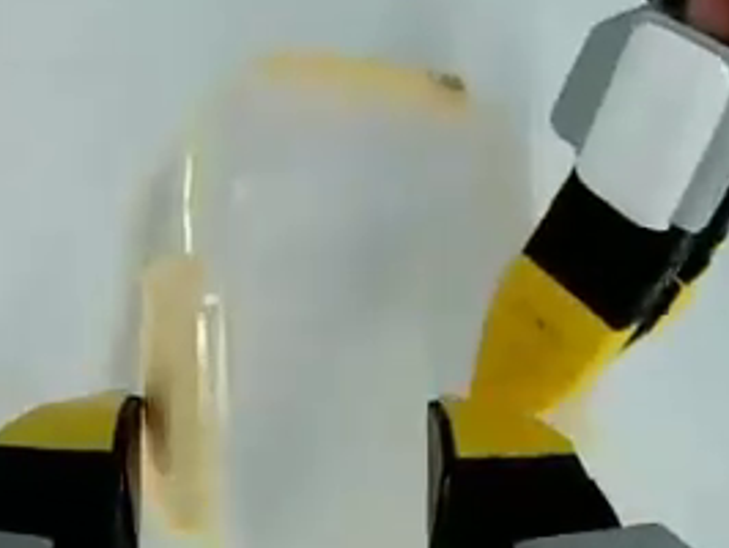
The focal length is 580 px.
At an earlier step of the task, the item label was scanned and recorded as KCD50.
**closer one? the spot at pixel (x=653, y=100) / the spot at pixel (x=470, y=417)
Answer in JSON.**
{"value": "spot at pixel (x=653, y=100)"}

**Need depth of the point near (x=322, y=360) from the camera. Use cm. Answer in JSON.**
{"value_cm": 20.9}

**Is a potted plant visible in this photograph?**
No, there is none.

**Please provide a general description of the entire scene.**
A translucent, glossy object with pale yellow areas along its edges lies on a pale surface. Two yellow and black gripper fingers extend into view from the bottom, and another yellow, black and grey device reaches in from the right.

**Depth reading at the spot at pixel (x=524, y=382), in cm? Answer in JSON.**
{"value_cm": 11.9}

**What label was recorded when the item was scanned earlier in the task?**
The recorded label was KCD50.

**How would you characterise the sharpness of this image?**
The image is rather soft and blurry, with little fine detail visible.

